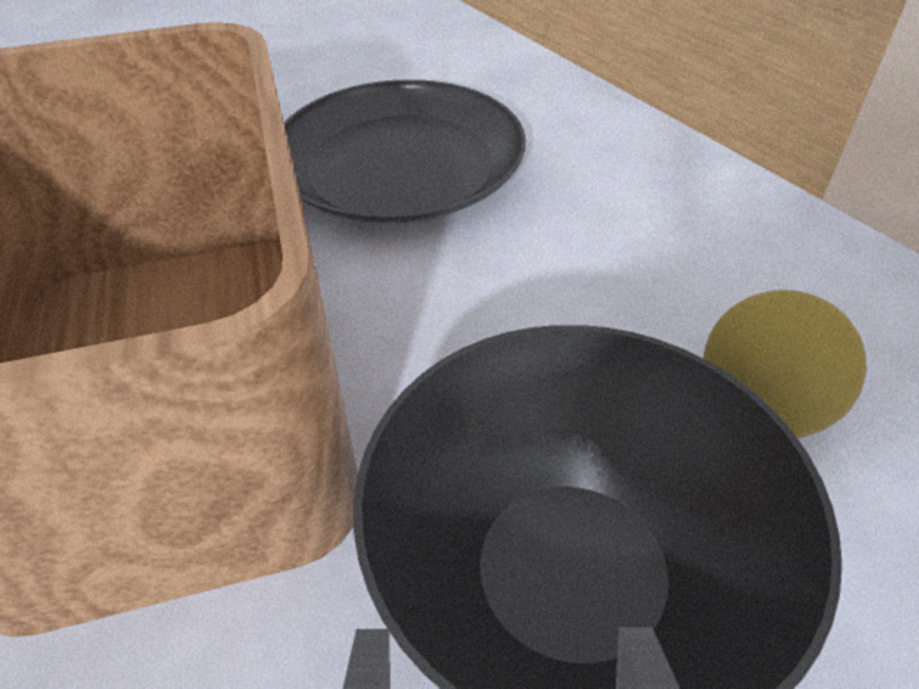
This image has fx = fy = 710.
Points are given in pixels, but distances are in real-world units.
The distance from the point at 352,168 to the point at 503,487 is 27.2cm.
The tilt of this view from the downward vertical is 43°.
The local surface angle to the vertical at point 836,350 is 54°.
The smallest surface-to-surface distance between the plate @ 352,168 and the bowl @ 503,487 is 14.8cm.
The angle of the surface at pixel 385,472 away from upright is 28°.
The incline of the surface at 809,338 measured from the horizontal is 23°.
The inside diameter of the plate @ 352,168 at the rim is 16.6cm.
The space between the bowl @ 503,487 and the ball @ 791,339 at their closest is 2.1cm.
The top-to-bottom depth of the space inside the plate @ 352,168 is 1.7cm.
